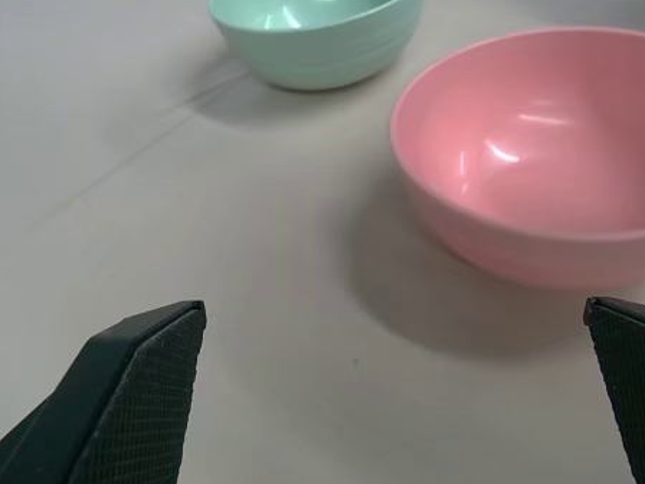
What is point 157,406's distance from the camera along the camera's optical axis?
0.252 feet

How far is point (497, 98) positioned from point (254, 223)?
0.409 ft

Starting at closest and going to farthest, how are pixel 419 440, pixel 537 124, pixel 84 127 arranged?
1. pixel 419 440
2. pixel 537 124
3. pixel 84 127

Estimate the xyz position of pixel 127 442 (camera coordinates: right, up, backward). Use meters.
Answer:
(-0.023, -0.024, -0.068)

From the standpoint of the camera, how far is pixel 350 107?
32.0cm

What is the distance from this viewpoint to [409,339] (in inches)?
8.14

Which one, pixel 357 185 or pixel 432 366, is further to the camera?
pixel 357 185

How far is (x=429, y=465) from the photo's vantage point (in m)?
0.170

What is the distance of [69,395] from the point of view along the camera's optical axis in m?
0.066

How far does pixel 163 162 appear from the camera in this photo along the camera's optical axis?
0.325m

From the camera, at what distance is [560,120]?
25.0cm

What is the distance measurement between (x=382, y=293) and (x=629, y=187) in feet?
0.367

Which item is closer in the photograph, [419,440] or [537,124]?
[419,440]

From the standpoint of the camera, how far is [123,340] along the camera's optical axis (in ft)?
0.249

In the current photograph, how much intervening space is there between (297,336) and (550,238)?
0.102 meters

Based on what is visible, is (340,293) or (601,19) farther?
(601,19)

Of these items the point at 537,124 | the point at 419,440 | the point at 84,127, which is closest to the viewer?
the point at 419,440

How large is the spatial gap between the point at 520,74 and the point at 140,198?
198 millimetres

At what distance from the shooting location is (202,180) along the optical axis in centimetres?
30.5

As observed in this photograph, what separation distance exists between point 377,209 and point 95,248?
0.140 metres

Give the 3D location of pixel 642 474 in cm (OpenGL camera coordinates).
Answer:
(4.7, -3.4, -7.9)

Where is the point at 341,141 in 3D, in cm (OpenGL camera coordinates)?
(1.0, 5.2, -30.1)

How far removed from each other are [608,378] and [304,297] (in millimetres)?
151
